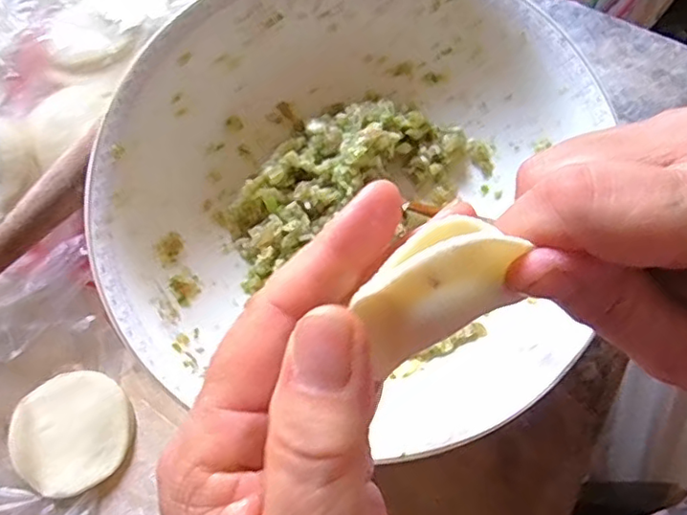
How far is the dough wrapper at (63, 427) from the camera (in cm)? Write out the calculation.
Edges: (7, 435), (135, 435)
True size ≈ 6.2 cm
Size in pixels = 135 − 7 = 128 px
Focal length ≈ 600 px
Distance = focal length × true size ÷ size in pixels = 600 × 6.2 ÷ 128 = 29.1 cm
